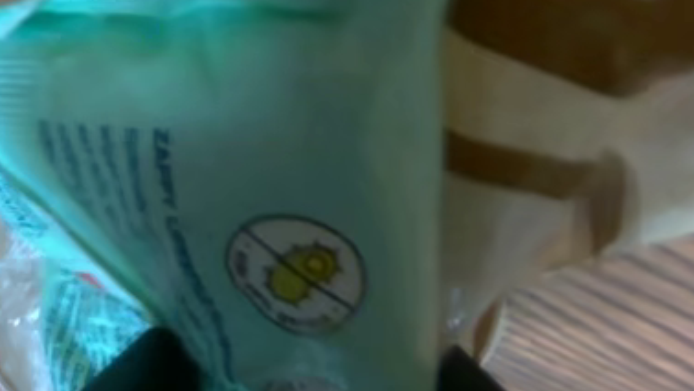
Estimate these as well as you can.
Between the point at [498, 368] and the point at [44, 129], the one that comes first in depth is the point at [44, 129].
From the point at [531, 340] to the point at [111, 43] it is 11 centimeters.
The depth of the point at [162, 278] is 6 centimeters.
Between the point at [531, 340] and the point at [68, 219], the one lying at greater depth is the point at [531, 340].
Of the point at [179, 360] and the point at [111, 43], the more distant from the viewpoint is the point at [179, 360].
